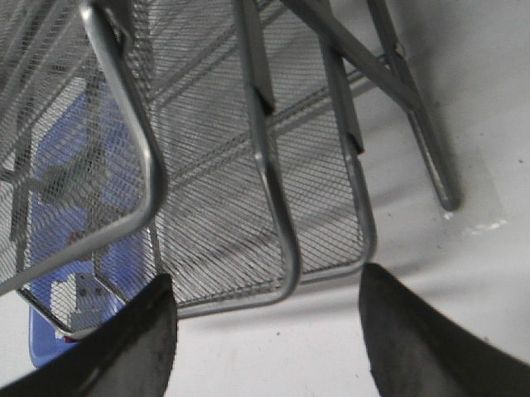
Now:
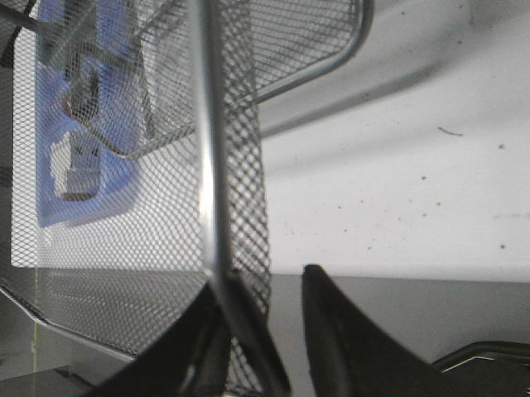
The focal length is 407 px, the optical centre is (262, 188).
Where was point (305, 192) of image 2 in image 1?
[320, 356]
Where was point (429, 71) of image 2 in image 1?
[417, 265]
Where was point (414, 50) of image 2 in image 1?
[402, 246]
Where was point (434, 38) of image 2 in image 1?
[417, 239]
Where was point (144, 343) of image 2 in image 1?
out of view
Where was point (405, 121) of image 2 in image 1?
hidden
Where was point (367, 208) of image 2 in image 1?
hidden
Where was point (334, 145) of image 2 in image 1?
[342, 316]
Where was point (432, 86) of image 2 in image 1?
[421, 278]
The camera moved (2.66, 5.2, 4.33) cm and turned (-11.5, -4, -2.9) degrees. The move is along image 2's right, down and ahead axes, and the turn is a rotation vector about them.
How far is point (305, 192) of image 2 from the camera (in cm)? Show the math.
Same point in image 1: (320, 356)
Lens distortion: small
Corrected for the turn = (320, 356) rotated by (11.5, 4, 2.9) degrees = (339, 271)
Shift in y = 271 - 192 = 79 px
Pixels from centre = 271 - 188 = 83 px
Depth = (focal length × move down - pixels from centre × move ahead) / shift = (407 × 5.2 - 83 × 4.33) / 79 = (2116.4 - 359.39) / 79 = 1757.01 / 79 = 22.2 cm
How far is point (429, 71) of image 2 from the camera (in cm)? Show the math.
Same point in image 1: (417, 265)
Lens distortion: small
Corrected for the turn = (417, 265) rotated by (11.5, 4, 2.9) degrees = (445, 192)
Shift in y = 192 - 71 = 121 px
Pixels from centre = 192 - 188 = 4 px
Depth = (focal length × move down - pixels from centre × move ahead) / shift = (407 × 5.2 - 4 × 4.33) / 121 = (2116.4 - 17.32) / 121 = 2099.08 / 121 = 17.3 cm
